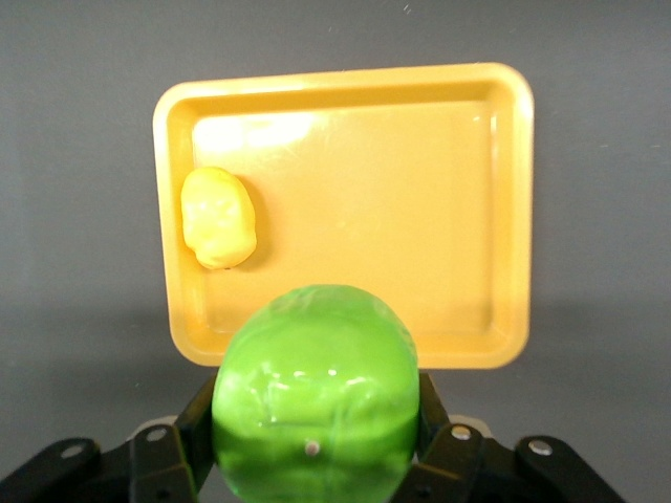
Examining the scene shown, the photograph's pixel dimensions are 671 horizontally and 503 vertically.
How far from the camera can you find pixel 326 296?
0.448 feet

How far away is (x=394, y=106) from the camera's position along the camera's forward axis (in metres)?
0.37

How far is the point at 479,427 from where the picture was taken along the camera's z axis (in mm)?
393

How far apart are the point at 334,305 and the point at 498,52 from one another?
13.10 inches

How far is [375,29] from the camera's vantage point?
0.36 m

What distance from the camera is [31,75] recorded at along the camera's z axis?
1.303 feet

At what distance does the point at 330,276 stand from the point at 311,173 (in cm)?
10.0

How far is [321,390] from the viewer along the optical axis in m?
0.11

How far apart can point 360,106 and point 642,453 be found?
43.1 cm

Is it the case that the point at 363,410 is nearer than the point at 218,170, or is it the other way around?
the point at 363,410

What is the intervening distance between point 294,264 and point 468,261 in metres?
0.17

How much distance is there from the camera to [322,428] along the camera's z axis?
0.11 metres

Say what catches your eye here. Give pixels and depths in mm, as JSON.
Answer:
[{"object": "apple", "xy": [315, 387], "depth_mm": 108}, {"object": "tray", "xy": [397, 210], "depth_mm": 381}]

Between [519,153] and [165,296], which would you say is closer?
[519,153]

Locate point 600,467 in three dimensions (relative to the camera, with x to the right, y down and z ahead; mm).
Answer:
(259, 213, 398)

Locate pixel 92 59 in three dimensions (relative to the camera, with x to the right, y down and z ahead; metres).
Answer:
(-0.238, -0.188, 0.390)

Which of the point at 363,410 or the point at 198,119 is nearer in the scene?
the point at 363,410

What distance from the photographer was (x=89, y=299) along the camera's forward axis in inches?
16.58
